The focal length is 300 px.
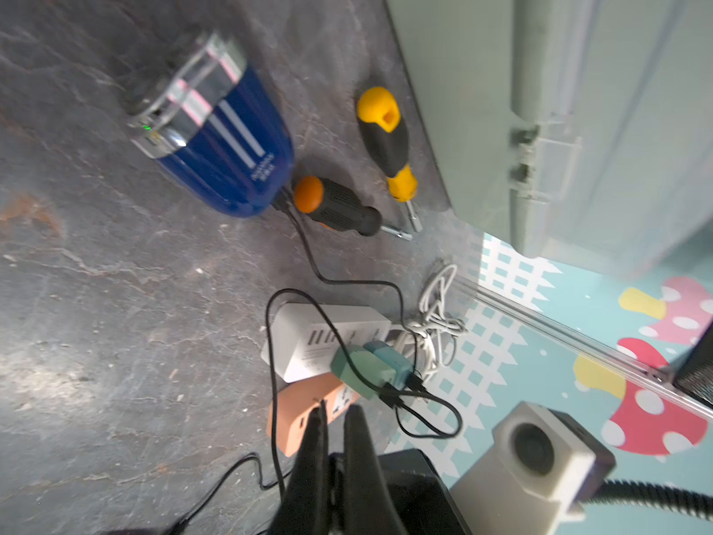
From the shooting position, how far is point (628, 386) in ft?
2.470

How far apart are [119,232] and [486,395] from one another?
2.874 ft

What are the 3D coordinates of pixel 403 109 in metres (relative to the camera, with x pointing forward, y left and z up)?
(0.256, -0.039, 0.126)

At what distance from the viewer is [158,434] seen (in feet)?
0.616

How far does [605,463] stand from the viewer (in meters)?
0.159

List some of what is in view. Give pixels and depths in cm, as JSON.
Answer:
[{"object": "orange-and-black screwdriver", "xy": [334, 206], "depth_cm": 19.2}, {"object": "white power strip", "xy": [310, 334], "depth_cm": 22.7}, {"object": "yellow-and-black screwdriver", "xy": [385, 139], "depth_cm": 21.0}]

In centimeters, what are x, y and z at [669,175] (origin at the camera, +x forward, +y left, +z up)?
(20.0, -19.5, 5.4)

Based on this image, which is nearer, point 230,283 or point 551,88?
point 551,88

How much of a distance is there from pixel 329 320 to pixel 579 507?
17.3 cm

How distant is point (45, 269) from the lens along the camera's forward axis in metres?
0.112

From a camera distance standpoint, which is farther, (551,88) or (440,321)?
(440,321)

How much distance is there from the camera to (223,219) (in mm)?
165

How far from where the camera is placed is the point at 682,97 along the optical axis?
0.155 meters

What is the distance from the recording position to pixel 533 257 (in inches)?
15.42

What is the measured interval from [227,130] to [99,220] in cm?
6.7

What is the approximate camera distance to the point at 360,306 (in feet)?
1.116

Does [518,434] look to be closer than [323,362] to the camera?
Yes

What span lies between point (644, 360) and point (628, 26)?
857 mm
